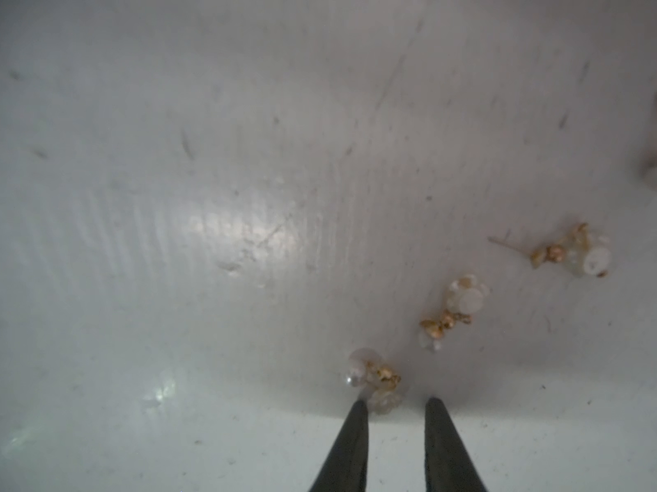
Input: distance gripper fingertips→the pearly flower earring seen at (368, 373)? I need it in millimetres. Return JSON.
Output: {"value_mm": 18}
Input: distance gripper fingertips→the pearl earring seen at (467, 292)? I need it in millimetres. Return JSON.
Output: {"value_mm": 50}
